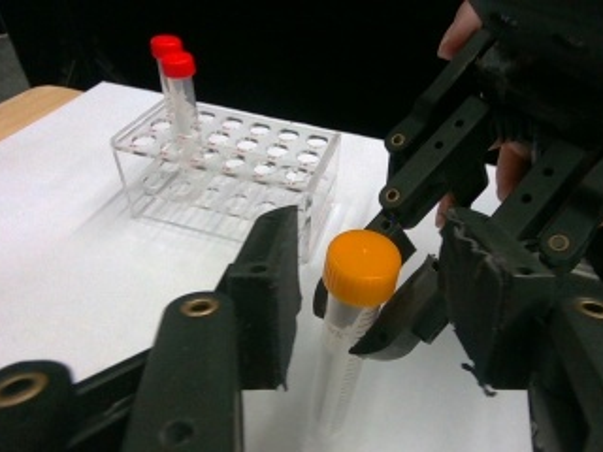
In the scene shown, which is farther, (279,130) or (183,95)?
(279,130)

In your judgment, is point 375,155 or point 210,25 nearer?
point 375,155

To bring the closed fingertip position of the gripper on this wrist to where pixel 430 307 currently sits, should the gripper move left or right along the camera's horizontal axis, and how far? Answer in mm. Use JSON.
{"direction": "right", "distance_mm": 21}

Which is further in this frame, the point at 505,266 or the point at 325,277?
the point at 325,277

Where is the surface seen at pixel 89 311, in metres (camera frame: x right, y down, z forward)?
(-0.140, 0.057, 0.283)

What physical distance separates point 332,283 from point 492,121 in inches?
3.46

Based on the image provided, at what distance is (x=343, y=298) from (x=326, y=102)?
36.98 inches

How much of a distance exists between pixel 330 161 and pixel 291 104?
2.575 ft

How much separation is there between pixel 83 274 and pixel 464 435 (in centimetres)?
27.5

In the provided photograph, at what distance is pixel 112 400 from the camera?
0.067 metres

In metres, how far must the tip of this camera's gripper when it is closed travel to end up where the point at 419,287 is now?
0.023

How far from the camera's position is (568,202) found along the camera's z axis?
4.44 inches

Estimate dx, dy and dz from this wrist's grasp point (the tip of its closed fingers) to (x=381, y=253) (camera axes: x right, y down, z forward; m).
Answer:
(0.004, 0.000, 0.001)

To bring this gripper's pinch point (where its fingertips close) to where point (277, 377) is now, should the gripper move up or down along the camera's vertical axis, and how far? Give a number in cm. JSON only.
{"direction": "down", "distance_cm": 2.3}

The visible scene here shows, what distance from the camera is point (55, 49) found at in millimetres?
1307

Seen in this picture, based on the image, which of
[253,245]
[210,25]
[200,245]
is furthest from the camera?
[210,25]

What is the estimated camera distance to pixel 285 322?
0.275 feet

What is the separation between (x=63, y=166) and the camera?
402mm

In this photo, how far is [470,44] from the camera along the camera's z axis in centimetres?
14.6

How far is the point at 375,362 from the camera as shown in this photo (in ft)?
0.852

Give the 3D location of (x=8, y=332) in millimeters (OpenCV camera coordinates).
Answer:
(-183, 67, 270)

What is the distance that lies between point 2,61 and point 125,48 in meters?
1.171

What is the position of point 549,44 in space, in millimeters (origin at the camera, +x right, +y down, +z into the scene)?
(75, -55, 117)

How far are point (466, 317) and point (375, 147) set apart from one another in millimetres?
384

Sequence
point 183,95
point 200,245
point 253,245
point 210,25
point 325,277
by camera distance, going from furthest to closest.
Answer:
point 210,25
point 200,245
point 183,95
point 325,277
point 253,245

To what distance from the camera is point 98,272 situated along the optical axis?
1.011ft

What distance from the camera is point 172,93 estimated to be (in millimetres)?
299
